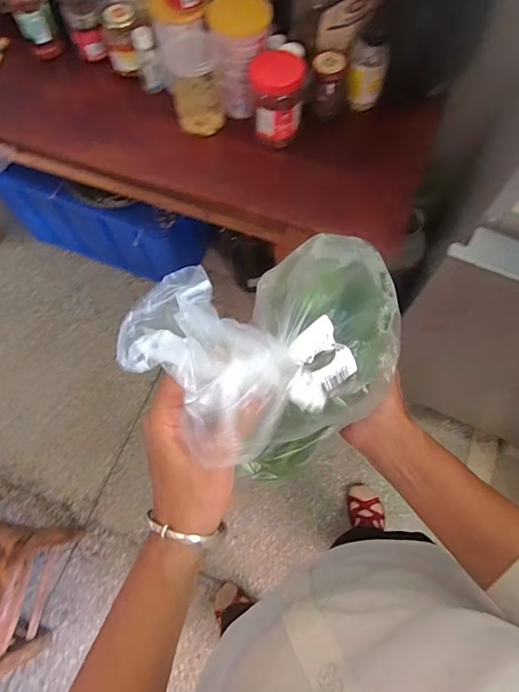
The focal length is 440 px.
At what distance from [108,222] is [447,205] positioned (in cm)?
87.4

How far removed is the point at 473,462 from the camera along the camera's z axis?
1.201 meters

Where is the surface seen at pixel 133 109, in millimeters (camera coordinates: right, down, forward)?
(-258, -483, 908)

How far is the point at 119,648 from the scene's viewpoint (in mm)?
265

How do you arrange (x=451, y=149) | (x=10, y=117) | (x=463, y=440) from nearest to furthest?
(x=10, y=117) → (x=451, y=149) → (x=463, y=440)

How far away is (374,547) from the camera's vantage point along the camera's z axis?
0.479 metres

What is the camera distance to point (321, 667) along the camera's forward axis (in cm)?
27.8

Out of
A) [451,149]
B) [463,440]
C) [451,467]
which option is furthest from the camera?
[463,440]

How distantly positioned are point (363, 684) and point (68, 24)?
109.3 centimetres

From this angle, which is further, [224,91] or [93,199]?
[93,199]

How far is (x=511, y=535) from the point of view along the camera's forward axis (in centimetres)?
34.3

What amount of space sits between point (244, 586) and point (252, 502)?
20.4 cm

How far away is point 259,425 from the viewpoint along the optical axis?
27.1 cm

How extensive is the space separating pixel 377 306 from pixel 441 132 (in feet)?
3.018

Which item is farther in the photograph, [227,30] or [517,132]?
[517,132]

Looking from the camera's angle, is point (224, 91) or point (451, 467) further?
point (224, 91)

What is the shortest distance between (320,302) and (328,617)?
0.214 metres

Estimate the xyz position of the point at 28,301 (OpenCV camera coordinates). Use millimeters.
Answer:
(-741, -143, 1426)

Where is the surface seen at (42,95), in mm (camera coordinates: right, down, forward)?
(-455, -523, 929)

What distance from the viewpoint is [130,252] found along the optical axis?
127.8 centimetres

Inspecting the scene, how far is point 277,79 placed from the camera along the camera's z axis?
0.711 meters

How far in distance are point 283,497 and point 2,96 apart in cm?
114.7

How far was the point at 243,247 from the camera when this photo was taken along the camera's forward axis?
121.2 cm
